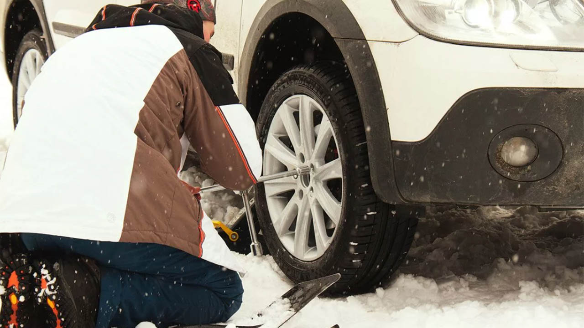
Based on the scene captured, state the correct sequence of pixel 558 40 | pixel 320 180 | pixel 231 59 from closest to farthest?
pixel 558 40 → pixel 320 180 → pixel 231 59

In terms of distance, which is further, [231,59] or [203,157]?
[231,59]

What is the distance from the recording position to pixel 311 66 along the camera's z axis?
2709mm

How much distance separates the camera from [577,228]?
3.37 meters

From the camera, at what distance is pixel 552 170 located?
6.82 feet

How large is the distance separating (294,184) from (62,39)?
7.44 ft

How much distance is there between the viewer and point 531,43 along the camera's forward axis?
6.82 ft

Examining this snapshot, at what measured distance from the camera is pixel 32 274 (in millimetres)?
1890

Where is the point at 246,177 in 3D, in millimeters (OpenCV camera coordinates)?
(-161, 47, 2381)

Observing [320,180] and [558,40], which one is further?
[320,180]

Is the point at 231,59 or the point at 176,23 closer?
the point at 176,23

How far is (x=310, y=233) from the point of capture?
292 cm

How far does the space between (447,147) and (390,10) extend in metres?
0.48

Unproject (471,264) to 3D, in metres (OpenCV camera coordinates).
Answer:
(0.77, 0.44, 2.92)

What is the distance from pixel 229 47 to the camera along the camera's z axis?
3.30 meters

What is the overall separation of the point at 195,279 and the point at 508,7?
1334mm

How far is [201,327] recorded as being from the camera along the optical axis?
2199mm

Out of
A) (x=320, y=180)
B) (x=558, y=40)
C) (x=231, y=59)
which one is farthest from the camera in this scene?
(x=231, y=59)

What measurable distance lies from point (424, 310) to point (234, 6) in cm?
165

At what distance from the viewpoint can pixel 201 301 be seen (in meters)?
2.27

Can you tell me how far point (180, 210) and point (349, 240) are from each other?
0.72m

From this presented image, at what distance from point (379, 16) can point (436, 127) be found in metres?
0.41

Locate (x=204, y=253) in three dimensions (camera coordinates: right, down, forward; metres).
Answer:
(-0.27, 0.28, 2.13)
